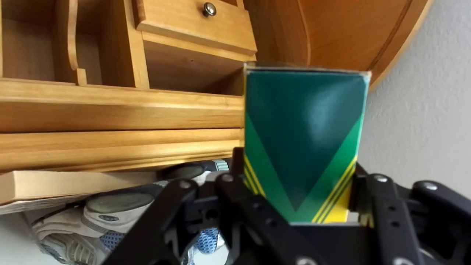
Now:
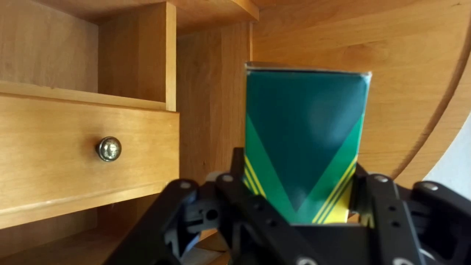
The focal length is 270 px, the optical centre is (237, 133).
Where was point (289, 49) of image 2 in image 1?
out of view
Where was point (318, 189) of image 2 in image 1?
moved
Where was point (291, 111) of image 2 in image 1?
moved
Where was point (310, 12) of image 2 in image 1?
out of view
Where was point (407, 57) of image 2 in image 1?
out of view
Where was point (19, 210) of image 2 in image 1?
[174, 30]
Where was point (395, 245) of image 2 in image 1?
on the gripper
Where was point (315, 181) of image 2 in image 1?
moved
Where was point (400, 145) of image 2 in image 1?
out of view
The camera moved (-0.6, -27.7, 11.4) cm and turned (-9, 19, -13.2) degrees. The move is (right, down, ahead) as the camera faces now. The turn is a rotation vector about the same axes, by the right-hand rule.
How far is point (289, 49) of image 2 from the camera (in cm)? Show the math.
Same point in image 1: out of view, so can't triangulate
Depth by eye ≈ 36.8 cm
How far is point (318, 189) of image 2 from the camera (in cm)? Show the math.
Same point in image 1: it moved, so can't triangulate
Depth by eye ≈ 13.2 cm
